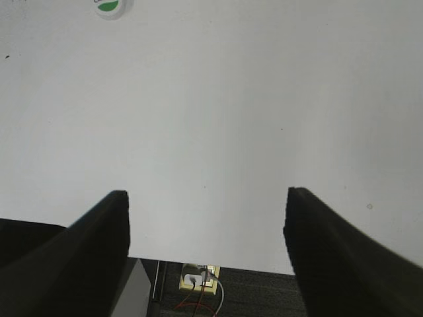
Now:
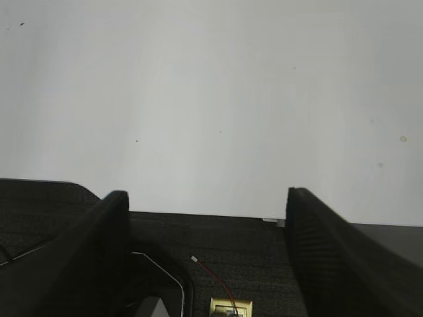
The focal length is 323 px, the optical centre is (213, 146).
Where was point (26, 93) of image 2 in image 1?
[12, 133]
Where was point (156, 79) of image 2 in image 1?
[143, 129]
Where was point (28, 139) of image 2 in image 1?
[16, 180]
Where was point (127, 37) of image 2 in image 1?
[115, 81]
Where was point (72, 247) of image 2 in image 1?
on the gripper
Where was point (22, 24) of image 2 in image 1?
[7, 56]
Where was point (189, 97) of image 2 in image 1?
[174, 150]
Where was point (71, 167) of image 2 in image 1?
[58, 211]
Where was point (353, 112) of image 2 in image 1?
[328, 178]
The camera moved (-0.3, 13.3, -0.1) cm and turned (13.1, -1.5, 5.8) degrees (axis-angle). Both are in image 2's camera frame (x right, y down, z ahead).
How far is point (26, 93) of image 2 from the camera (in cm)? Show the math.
Same point in image 1: (12, 133)
Lens distortion: small
Corrected for the turn = (12, 133) rotated by (-13.1, 1.5, -5.8) degrees = (22, 227)
Shift in y = 227 - 93 = 134 px
Pixels from centre = 227 - 146 = 81 px
Depth = (focal length · move down - pixels from centre · move ahead) / shift = (323 · 13.3 - 81 · (-0.1)) / 134 = (4295.9 - (-8.1)) / 134 = 4304 / 134 = 32.1 cm
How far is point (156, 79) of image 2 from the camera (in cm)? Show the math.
Same point in image 1: (143, 129)
Lens distortion: small
Corrected for the turn = (143, 129) rotated by (-13.1, 1.5, -5.8) degrees = (153, 210)
Shift in y = 210 - 79 = 131 px
Pixels from centre = 210 - 146 = 64 px
Depth = (focal length · move down - pixels from centre · move ahead) / shift = (323 · 13.3 - 64 · (-0.1)) / 131 = (4295.9 - (-6.4)) / 131 = 4302.3 / 131 = 32.8 cm
